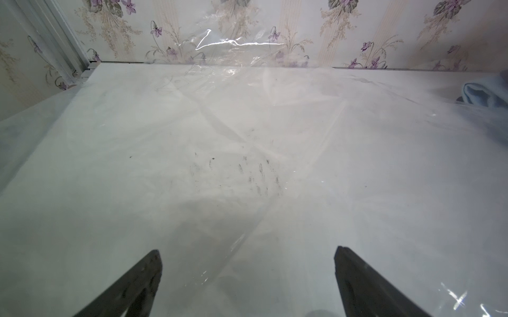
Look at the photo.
the vacuum bag seen at (247, 123) gripper-relative location ... Left by 0.005 meters, up by 0.008 meters, forward by 0.198 meters.
